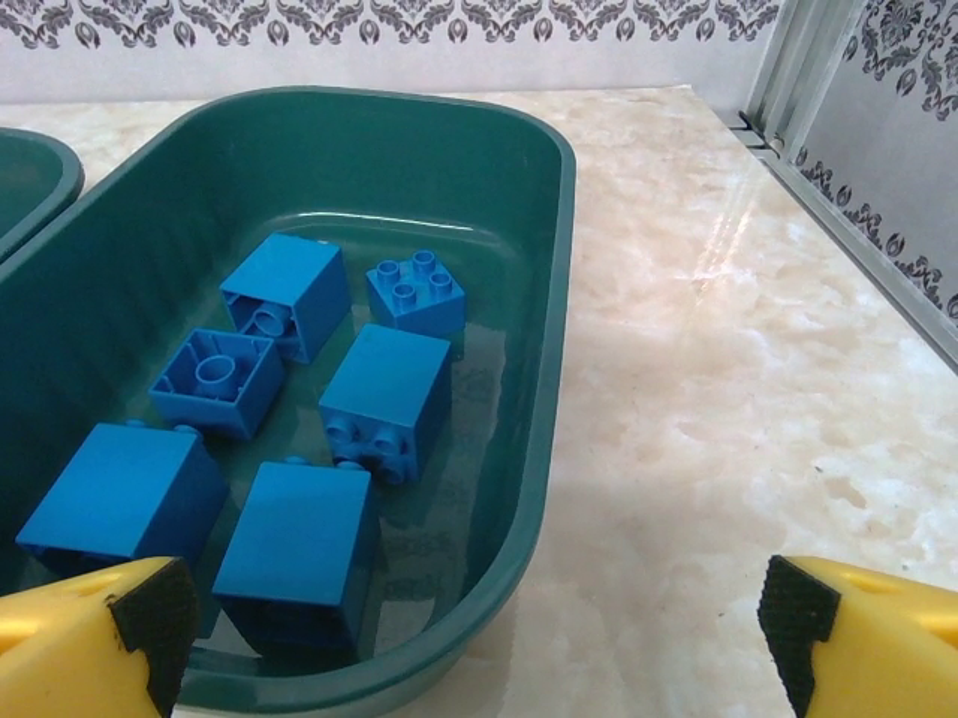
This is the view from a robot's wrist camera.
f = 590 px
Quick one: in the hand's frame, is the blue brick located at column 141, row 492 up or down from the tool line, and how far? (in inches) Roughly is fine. 1 in down.
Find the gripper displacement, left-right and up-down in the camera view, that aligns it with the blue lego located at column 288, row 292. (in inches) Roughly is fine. 3 in left, then 0 in up.
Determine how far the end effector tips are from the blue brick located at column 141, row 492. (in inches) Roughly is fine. 4 in.
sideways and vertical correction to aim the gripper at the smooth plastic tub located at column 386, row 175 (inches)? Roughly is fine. 2 in left, then 1 in up.
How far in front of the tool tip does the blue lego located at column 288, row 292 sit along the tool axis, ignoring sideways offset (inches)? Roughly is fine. 5 in.
